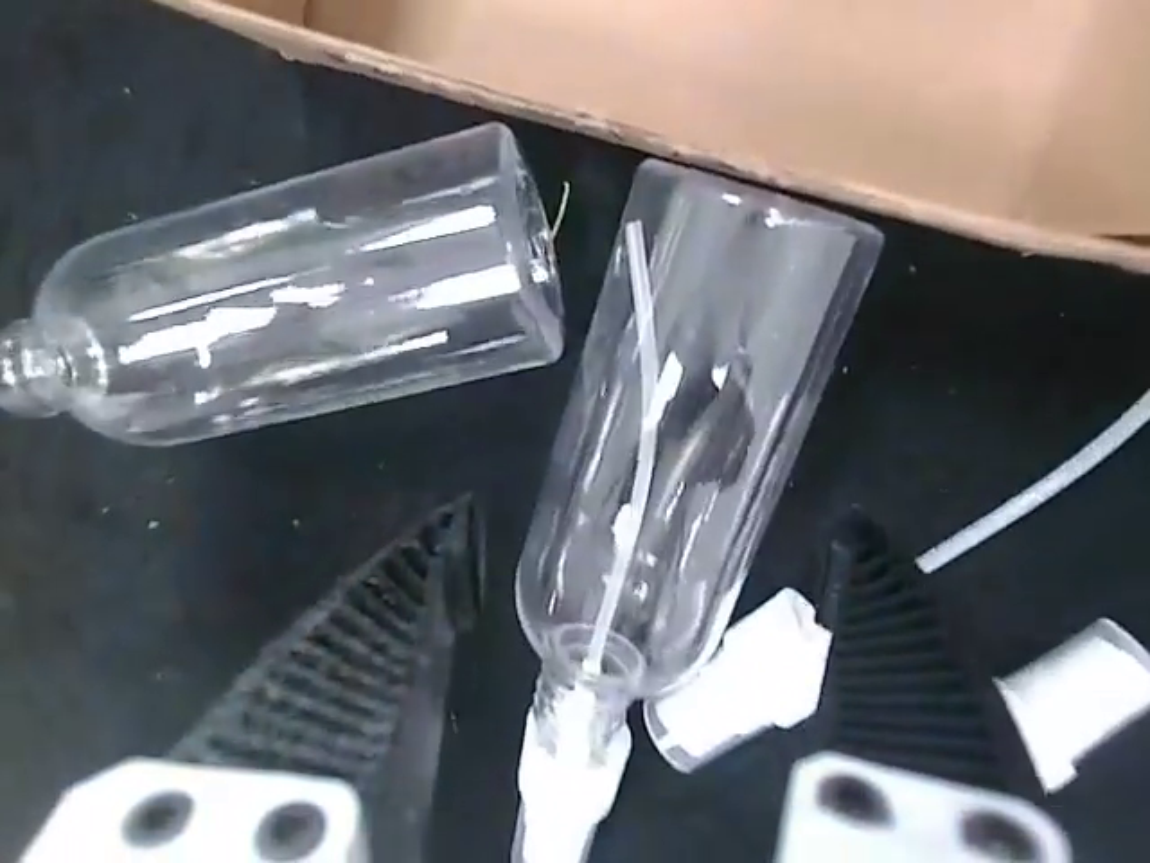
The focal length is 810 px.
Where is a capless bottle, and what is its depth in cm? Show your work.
Location: (308, 306)
Edge pixels: (246, 192), (298, 418)
Apparent size = sqrt((298 - 246)**2 + (418 - 192)**2) = 232 px
True size ~ 4.1 cm
Distance = focal length * true size / apparent size = 810 * 4.1 / 232 = 14.3 cm
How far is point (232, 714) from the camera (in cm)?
9.0
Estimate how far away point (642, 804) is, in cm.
19.2
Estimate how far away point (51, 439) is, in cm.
19.2
